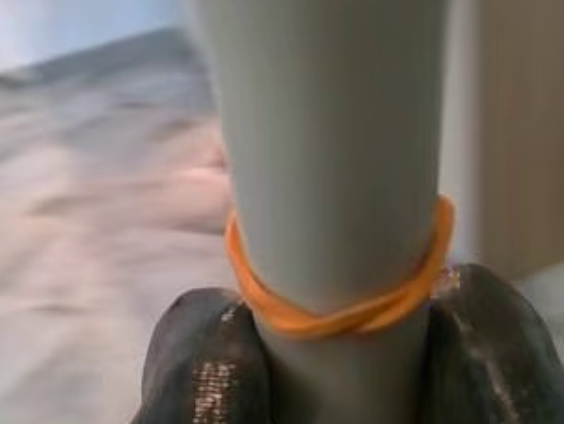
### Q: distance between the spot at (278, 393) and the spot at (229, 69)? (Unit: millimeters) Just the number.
38

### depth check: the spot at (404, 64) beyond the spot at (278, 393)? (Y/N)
N.

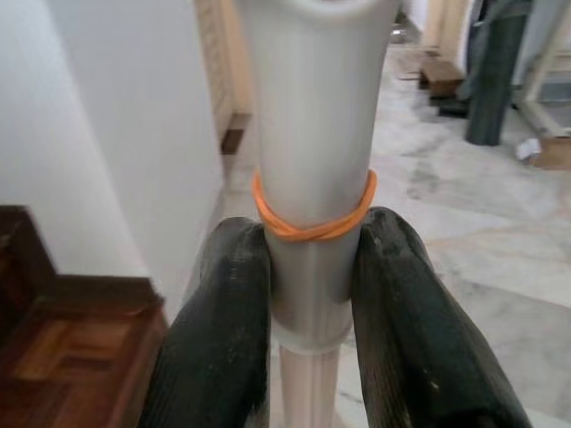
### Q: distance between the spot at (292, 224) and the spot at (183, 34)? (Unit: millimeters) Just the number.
990

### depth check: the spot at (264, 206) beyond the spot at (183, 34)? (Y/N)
N.

